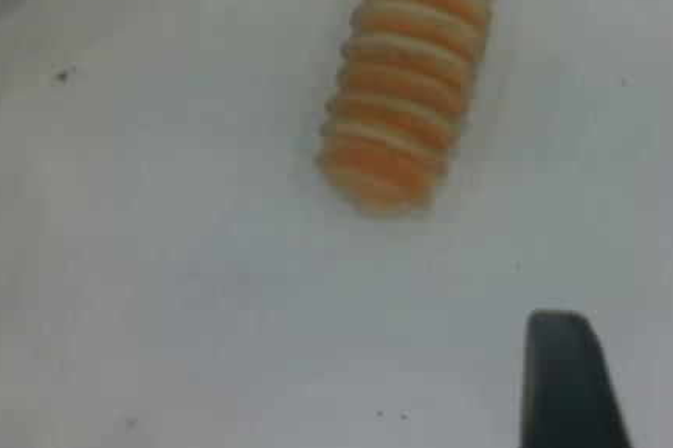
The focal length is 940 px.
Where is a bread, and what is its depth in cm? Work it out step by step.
Location: (405, 62)
Edges: (343, 50), (473, 85)
Span in pixels = sqrt((473 - 343)**2 + (85 - 50)**2) = 135 px
True span ~ 6.3 cm
Depth = focal length * true span / span in pixels = 940 * 6.3 / 135 = 43.9 cm
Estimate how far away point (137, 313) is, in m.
0.42
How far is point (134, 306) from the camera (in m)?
0.43
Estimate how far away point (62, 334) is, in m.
0.42
